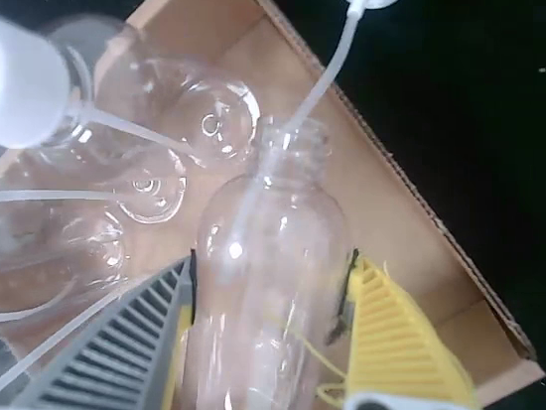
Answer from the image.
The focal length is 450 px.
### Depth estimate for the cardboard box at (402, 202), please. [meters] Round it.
0.19 m

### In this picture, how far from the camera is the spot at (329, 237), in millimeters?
121 mm

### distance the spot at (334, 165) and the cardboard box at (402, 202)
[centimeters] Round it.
3 cm

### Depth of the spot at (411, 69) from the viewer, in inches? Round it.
7 in

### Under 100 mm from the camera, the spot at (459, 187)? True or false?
False

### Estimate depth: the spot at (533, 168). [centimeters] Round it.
17 cm

